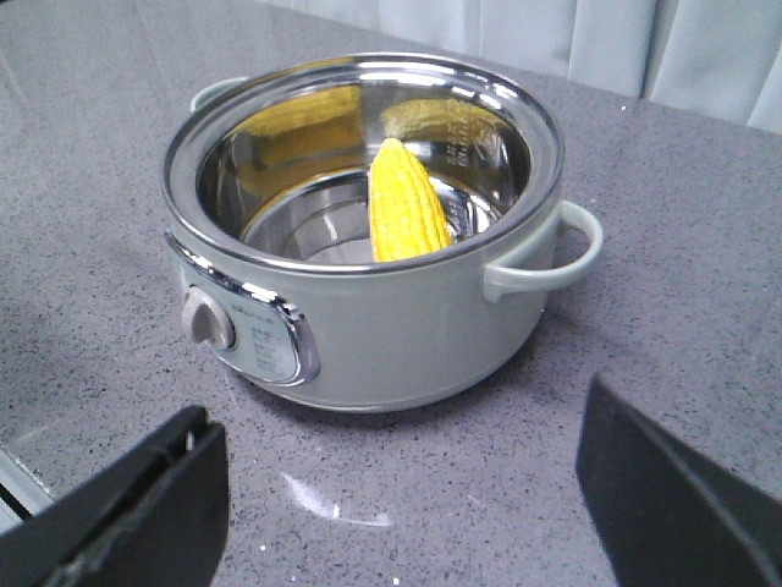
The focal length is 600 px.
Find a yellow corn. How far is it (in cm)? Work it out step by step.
Location: (400, 206)
Opposite edges: (368, 203), (436, 192)
Apparent span = √((436 − 368)² + (203 − 192)²) = 69 px
Real span ≈ 4.7 cm
Depth = focal length × real span / apparent span = 600 × 4.7 / 69 = 40.9 cm
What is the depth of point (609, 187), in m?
0.545
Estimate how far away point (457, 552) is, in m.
0.317
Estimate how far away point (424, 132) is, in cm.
45.0
